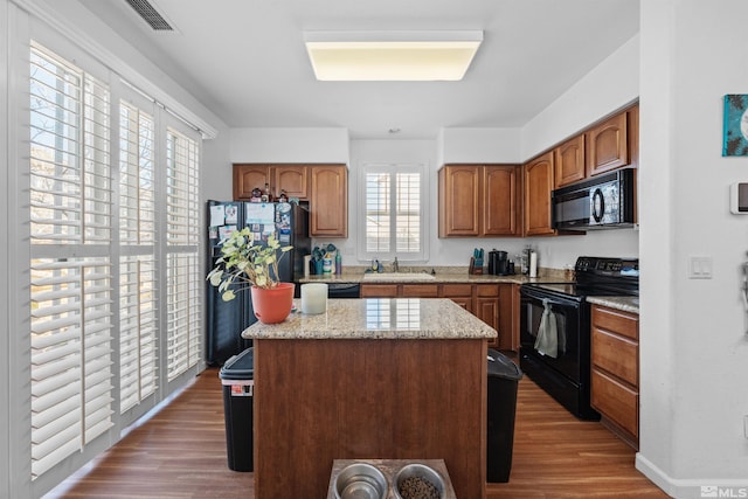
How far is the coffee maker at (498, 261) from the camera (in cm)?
411.7
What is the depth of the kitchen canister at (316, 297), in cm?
173.3
